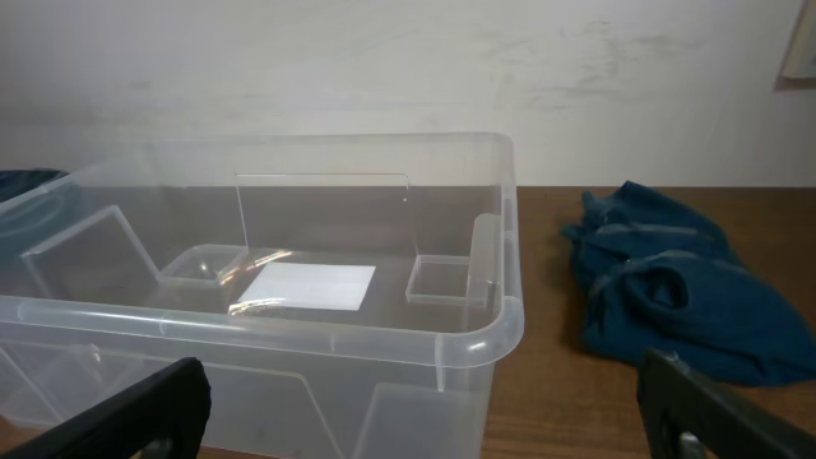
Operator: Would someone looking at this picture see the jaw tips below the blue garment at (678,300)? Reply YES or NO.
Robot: YES.
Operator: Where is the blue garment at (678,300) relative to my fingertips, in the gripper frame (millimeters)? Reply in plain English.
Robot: The hand-frame displacement from the fingertips to the blue garment at (678,300) is 188mm to the right, 92mm down and 167mm forward.
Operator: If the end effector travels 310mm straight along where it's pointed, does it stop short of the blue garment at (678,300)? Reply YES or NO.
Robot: NO
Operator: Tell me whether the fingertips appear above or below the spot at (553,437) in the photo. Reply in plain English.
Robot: The fingertips appear above the spot at (553,437) in the photo.
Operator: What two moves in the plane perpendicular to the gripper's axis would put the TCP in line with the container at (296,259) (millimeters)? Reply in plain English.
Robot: The sideways and vertical offset from the gripper's axis to the container at (296,259) is 124mm to the left and 155mm down.
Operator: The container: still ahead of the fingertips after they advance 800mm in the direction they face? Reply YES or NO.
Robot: NO
